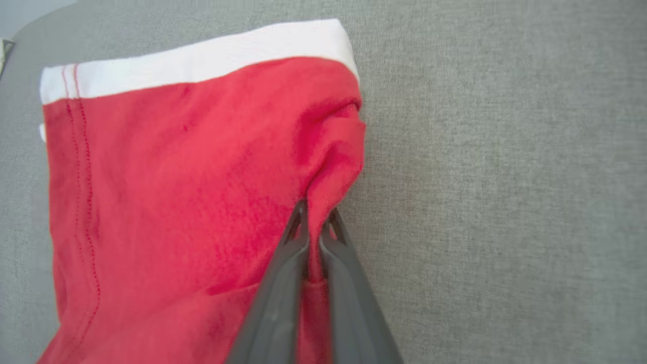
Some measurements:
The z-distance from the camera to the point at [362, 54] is 0.145m.
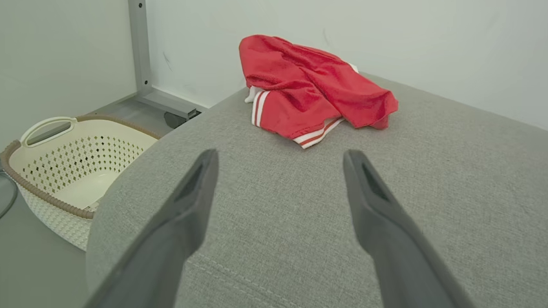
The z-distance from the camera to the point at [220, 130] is 0.367m.
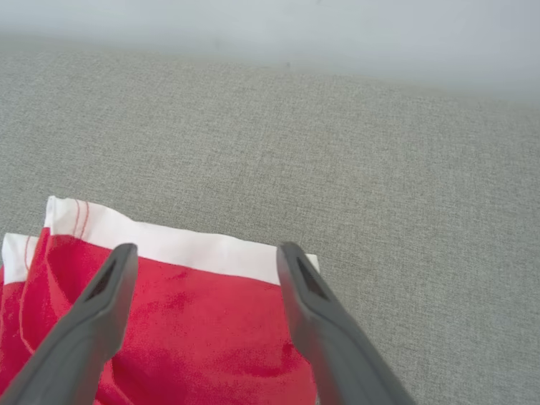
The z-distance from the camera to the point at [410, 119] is 0.287m.
